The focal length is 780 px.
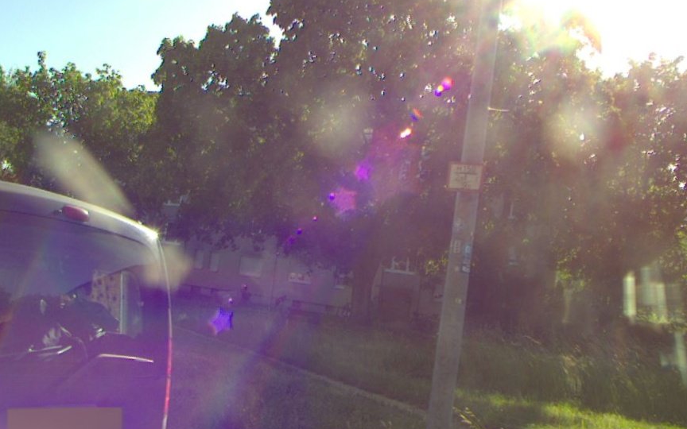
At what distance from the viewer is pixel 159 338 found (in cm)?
348

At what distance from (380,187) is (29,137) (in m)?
21.4

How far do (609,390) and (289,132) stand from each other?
16.3m

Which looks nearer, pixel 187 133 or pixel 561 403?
pixel 561 403

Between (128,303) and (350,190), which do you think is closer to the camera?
(128,303)

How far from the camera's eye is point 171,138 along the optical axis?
2793 cm

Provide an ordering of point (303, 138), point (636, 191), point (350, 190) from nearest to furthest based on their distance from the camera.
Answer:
1. point (303, 138)
2. point (350, 190)
3. point (636, 191)

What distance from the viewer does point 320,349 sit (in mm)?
14581

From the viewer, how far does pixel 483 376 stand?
1371cm

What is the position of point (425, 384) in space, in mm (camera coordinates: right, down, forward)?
(1211, 2485, 11984)

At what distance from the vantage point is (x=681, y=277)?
127ft

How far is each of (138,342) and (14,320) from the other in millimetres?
717

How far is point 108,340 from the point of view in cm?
328

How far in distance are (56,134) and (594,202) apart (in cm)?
2490

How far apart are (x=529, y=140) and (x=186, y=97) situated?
10.9m

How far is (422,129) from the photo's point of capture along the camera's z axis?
28.7 meters

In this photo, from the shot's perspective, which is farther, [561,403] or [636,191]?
[636,191]

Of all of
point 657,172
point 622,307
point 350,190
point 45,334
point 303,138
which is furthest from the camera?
point 622,307

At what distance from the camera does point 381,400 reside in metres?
10.5

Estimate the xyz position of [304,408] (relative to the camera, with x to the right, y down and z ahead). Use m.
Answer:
(-0.41, 1.95, 8.04)

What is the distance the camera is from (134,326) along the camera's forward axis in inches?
130

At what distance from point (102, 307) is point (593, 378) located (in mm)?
10728

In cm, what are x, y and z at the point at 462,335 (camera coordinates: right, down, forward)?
(80, 80, 543)
